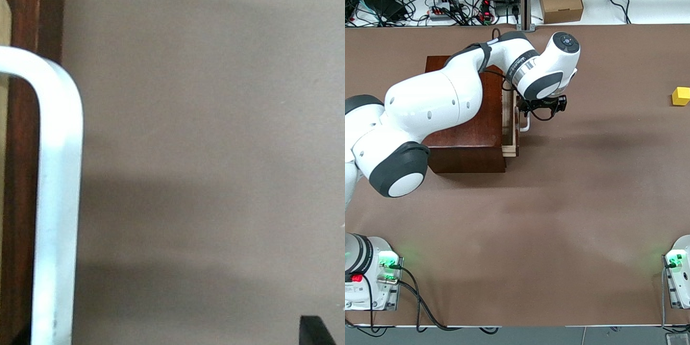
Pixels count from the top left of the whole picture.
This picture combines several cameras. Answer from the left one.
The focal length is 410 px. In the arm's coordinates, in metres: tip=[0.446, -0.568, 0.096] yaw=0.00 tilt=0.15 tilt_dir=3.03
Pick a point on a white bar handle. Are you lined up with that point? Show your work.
White bar handle: at (56, 243)
Going straight down, the gripper lands at: (213, 264)
Error right in the picture ≈ -0.026 m
Error up in the picture ≈ 0.049 m
Picture right, in the arm's axes = (cos(yaw), sin(yaw)) = (cos(0.00), sin(0.00)) = (1.000, 0.000)
Picture up, in the arm's axes = (-sin(yaw), cos(yaw)) = (0.000, 1.000)
Move = error right × picture right + error up × picture up = -0.026 × (1.000, 0.000) + 0.049 × (0.000, 1.000) = (-0.026, 0.049) m
Goal = tip + move = (0.446, -0.568) + (-0.026, 0.049) = (0.420, -0.519) m
Distance to move = √((-0.026)² + 0.049²) = 0.055 m
Lined up (within 0.02 m)? 0.055 ≥ 0.02, so no
